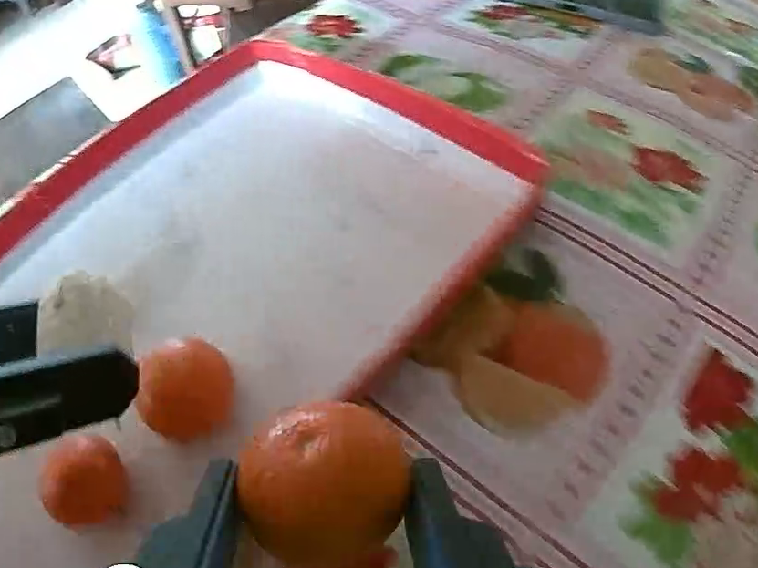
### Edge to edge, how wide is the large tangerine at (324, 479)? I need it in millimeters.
33 millimeters

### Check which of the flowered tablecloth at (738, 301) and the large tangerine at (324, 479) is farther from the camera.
the flowered tablecloth

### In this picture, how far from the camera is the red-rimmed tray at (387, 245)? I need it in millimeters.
231 millimeters

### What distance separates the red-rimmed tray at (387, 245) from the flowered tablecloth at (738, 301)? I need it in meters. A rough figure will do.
0.16 meters

